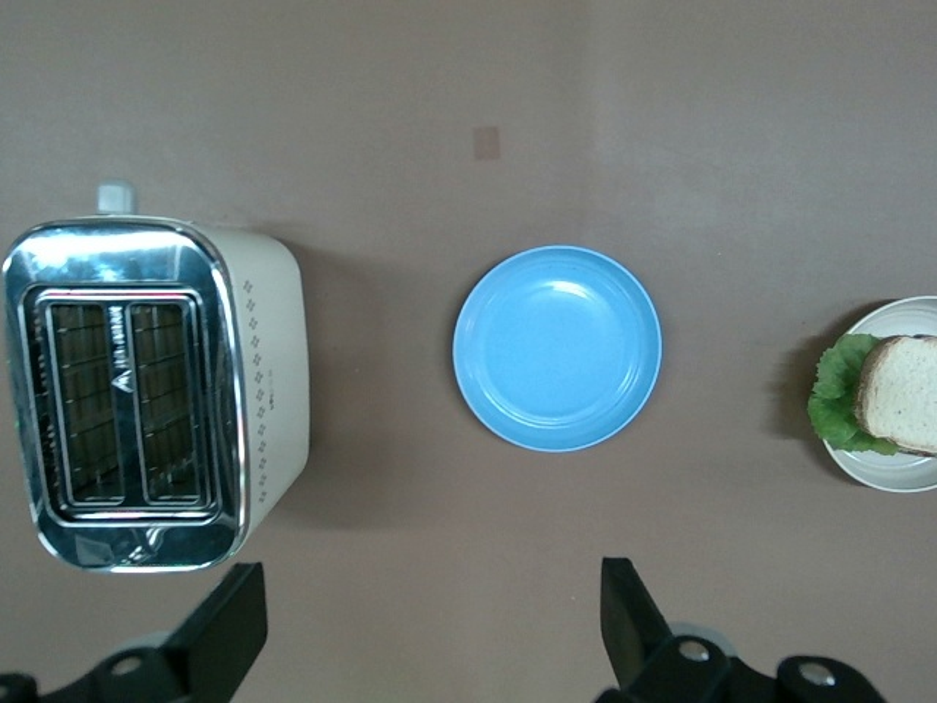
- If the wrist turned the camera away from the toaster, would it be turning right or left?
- Right
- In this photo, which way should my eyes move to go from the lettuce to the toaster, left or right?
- Left
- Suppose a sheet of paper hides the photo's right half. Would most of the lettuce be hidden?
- Yes
